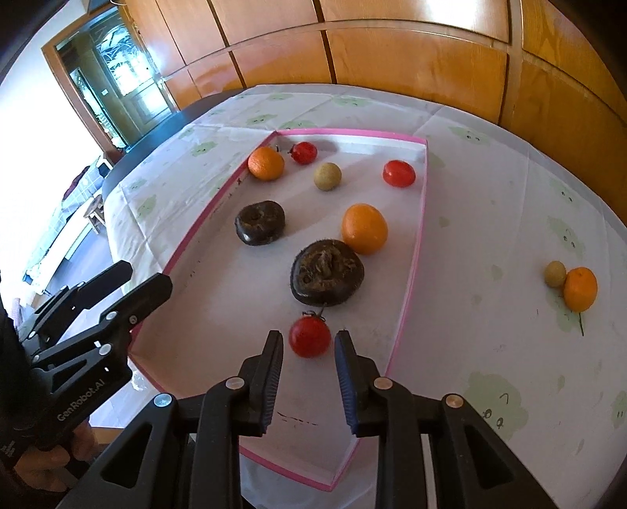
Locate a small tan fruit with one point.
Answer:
[555,274]

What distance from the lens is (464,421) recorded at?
0.054 m

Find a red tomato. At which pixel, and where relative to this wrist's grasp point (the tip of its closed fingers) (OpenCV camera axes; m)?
(310,337), offset (0.000, 0.001, 0.009)

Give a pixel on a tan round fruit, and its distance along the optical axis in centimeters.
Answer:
[327,176], 20.7 centimeters

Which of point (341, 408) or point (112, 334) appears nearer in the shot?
point (112, 334)

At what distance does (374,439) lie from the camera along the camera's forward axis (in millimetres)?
118

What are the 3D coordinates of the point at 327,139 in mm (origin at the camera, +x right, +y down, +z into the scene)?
(21, -154, 247)

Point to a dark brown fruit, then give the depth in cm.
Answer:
(327, 274), 15.0 cm

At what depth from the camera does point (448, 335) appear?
14.0 cm

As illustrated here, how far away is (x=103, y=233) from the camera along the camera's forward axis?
1.339 m

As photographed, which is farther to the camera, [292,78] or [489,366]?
[292,78]

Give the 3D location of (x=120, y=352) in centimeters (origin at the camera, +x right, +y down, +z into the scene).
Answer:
(-8.4, 3.5, 7.8)

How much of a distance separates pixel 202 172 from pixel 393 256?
299 millimetres

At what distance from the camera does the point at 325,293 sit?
0.148 m

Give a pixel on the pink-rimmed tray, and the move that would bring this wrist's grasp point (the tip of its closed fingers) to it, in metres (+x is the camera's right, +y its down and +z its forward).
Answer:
(415, 251), offset (0.067, -0.051, 0.014)

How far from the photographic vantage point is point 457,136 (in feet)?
0.795

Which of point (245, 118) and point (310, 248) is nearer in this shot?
point (310, 248)

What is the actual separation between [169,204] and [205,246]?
0.461 feet

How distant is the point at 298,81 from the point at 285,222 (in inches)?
20.61

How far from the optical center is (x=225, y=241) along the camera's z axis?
219 millimetres

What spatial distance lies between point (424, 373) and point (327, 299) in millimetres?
80

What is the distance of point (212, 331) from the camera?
0.175 meters
